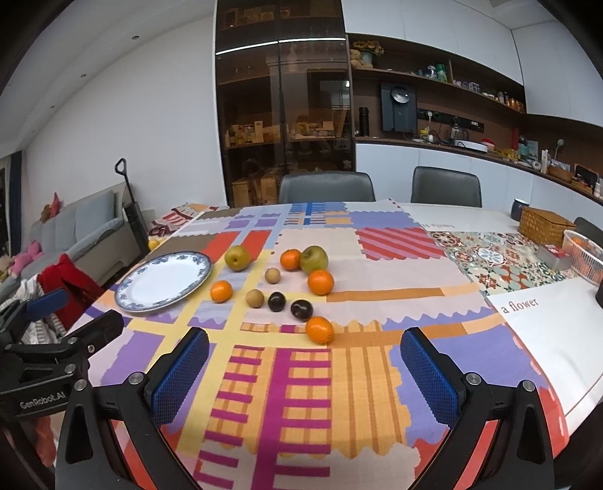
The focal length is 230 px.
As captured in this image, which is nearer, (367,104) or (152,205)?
(367,104)

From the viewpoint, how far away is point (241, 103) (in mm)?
1270

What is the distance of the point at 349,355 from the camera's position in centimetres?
25.1

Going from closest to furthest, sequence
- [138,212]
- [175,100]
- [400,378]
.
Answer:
[400,378], [175,100], [138,212]

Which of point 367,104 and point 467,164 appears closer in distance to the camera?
point 467,164

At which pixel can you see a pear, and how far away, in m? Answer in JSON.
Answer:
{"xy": [237, 257], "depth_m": 0.413}

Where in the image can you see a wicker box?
(547, 226)

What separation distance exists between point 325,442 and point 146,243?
2.234m

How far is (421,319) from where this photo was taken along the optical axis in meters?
0.290

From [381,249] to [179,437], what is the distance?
479mm

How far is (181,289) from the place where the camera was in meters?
0.371

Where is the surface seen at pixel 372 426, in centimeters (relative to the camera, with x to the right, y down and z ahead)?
(6.3, 15.5, 16.9)

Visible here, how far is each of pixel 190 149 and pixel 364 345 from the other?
1946 mm

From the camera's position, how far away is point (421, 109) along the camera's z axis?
134.1 cm

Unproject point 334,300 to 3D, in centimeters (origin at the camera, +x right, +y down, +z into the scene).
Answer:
(4.4, 6.1, 34.3)

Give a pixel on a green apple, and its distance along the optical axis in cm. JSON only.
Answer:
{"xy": [314, 259], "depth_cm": 38.2}

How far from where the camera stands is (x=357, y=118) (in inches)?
53.60

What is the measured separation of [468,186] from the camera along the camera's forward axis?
0.869 metres

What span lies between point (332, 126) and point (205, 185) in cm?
111.1

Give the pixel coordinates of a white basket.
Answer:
[584,256]

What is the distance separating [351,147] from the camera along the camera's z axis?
1283 millimetres
